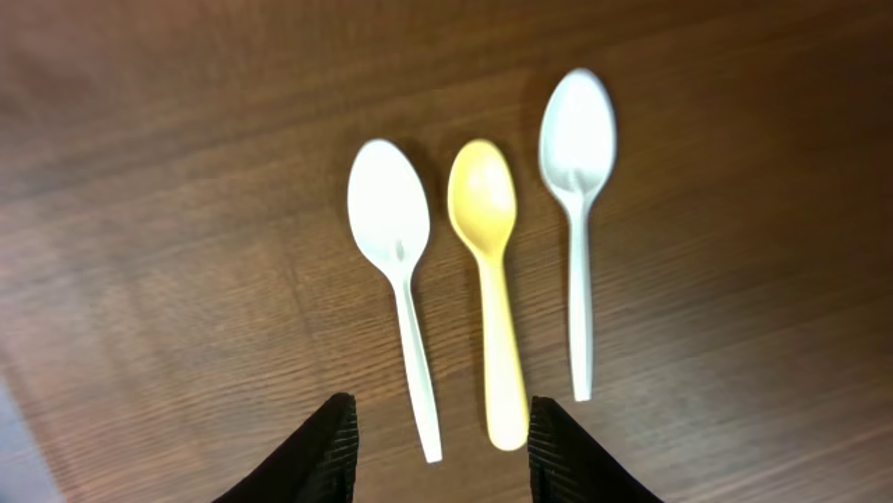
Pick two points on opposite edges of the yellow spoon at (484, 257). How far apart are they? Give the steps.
Real span ≈ 15.9 cm
Endpoints: (478, 140), (495, 445)
Span in pixels = √((495 - 478)² + (445 - 140)²) = 305 px
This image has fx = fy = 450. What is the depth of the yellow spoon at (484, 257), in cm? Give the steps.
Distance from the camera = focal length × real span / span in pixels = 450 × 15.9 / 305 = 23.5 cm
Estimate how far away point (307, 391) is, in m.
0.232
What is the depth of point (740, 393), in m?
0.256
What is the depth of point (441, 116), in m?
0.225
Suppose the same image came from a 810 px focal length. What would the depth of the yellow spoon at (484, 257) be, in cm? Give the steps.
Distance from the camera = focal length × real span / span in pixels = 810 × 15.9 / 305 = 42.2 cm
